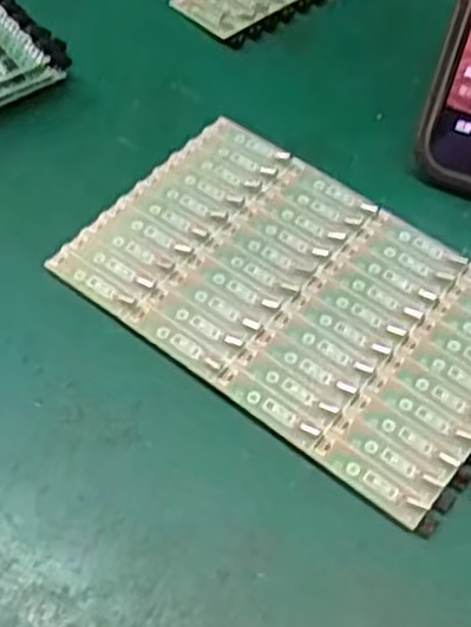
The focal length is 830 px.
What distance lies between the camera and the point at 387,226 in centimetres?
24.9

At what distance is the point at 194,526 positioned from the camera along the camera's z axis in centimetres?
20.0

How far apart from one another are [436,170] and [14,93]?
0.138 metres

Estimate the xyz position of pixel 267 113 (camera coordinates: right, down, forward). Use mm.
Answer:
(11, -67, 285)

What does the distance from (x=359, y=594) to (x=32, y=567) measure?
0.256ft

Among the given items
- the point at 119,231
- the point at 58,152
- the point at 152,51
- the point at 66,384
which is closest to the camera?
the point at 66,384

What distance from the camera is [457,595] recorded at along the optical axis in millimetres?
191

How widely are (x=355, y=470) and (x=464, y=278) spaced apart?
7.0cm

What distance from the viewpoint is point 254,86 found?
0.960ft

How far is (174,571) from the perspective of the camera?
19.3 centimetres

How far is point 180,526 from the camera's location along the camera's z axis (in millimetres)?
200

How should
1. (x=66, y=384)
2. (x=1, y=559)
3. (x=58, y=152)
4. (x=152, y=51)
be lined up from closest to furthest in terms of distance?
(x=1, y=559) → (x=66, y=384) → (x=58, y=152) → (x=152, y=51)

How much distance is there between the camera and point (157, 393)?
0.218 m

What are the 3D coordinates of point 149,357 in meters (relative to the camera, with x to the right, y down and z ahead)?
(-0.023, 0.012, 0.223)

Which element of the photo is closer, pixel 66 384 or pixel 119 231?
pixel 66 384

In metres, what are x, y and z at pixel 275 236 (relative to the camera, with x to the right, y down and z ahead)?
(0.012, -0.023, 0.247)

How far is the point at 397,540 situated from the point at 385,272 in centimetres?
7.9

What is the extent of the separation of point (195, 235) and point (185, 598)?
0.107m

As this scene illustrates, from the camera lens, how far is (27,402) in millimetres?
220

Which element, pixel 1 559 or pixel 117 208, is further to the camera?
pixel 117 208

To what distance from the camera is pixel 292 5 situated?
31.1 cm

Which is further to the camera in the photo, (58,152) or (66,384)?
(58,152)

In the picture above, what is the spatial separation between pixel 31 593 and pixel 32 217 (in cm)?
11.5
